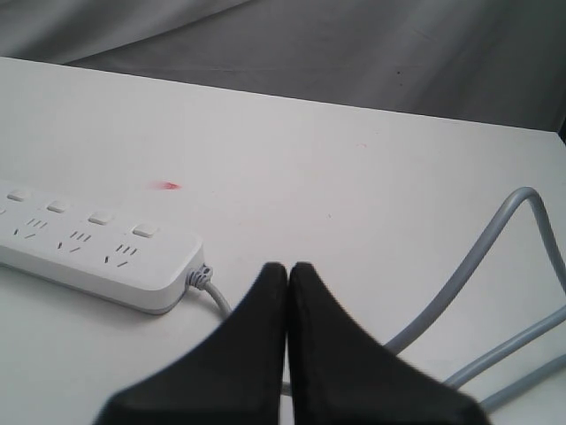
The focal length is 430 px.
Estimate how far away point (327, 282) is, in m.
0.369
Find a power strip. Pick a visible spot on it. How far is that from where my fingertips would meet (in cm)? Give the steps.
Where the fingertips would meet: at (287, 316), depth: about 12.0 cm
Power strip: at (130, 261), depth: about 33.0 cm
Ahead = object depth - fingertip depth = 33.0 - 12.0 = 21.0 cm
Right of the fingertips: about -11.6 cm
Down from the fingertips: about 1.8 cm
Distance = sqrt(ahead^2 + right^2 + down^2) = sqrt(21.0^2 + (-11.6)^2 + 1.8^2) = 24.1 cm
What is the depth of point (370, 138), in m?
0.593
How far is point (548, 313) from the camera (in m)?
0.360
